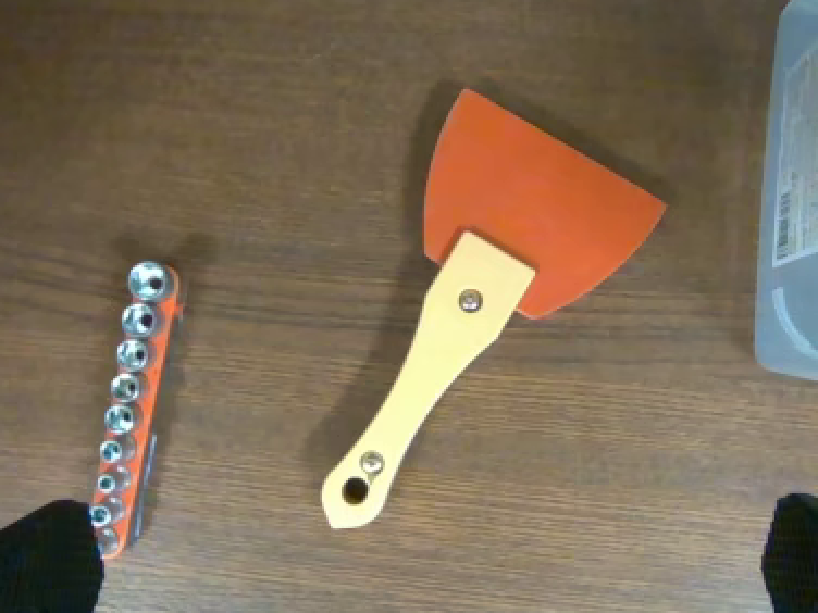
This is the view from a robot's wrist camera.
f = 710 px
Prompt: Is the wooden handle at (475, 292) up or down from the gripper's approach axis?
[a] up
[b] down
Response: b

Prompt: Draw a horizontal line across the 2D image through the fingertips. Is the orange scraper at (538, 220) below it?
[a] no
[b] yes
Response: a

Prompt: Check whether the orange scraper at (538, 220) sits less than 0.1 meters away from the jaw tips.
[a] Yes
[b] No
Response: b

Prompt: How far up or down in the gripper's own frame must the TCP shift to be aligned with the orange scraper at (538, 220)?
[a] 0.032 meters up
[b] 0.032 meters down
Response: b

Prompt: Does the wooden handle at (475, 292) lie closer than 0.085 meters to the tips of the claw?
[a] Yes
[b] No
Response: b

